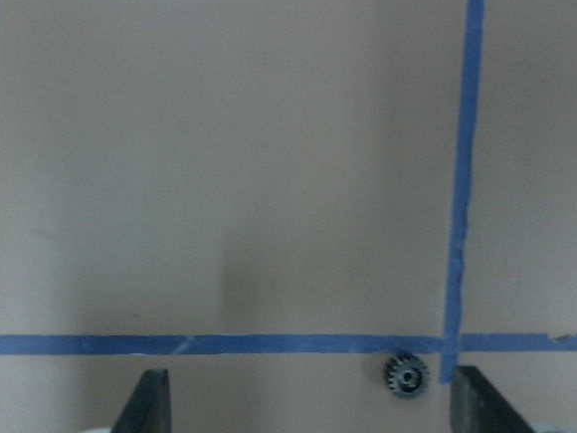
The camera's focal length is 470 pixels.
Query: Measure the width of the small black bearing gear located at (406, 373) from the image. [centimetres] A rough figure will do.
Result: roughly 2 cm
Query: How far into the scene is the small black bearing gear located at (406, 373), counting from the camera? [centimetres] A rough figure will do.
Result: roughly 25 cm
